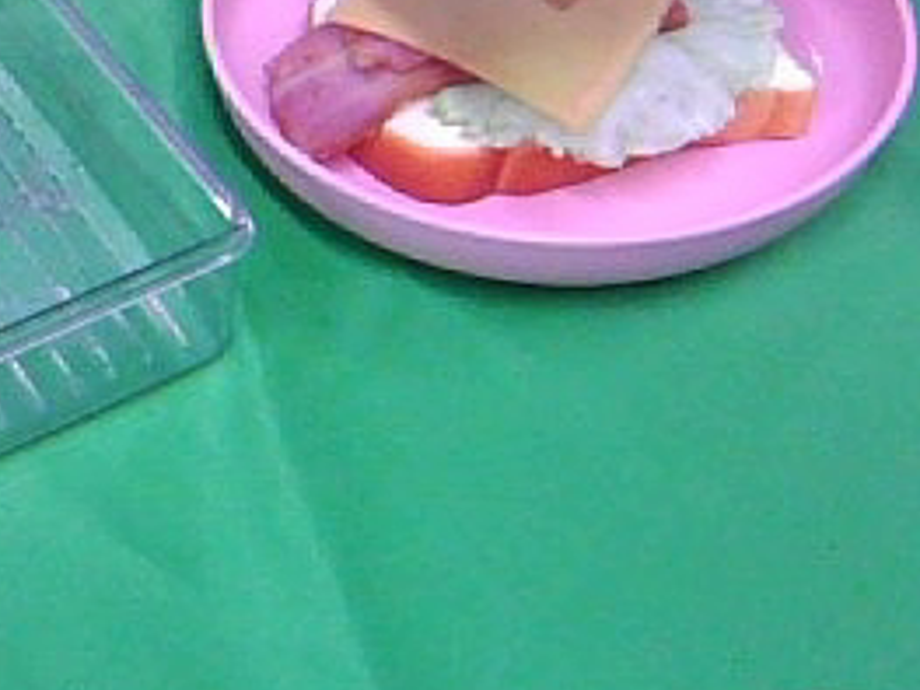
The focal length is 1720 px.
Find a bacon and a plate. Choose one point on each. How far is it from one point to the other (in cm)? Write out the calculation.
Bacon: pixel (344, 78), depth: about 50.8 cm
Plate: pixel (680, 211), depth: about 49.8 cm
Gap in the image plane: about 10.4 cm
Depth gap = 50.8 - 49.8 = 1.0 cm
Distance = sqrt(gap in the image plane^2 + depth gap^2) = sqrt(10.4^2 + 1.0^2) = 10.4 cm
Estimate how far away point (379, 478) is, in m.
0.445
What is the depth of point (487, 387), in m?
0.464
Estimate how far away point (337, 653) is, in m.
0.411
